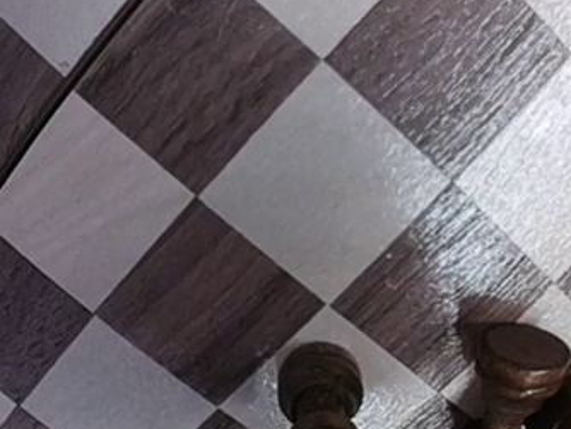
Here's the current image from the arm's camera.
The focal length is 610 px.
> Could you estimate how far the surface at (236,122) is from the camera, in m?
0.096 meters
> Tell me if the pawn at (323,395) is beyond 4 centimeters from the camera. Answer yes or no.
yes
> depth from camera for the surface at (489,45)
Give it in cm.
9.2 centimeters
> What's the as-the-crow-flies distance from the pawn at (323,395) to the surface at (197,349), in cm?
2.6 centimeters
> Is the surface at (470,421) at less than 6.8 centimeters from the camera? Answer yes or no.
no
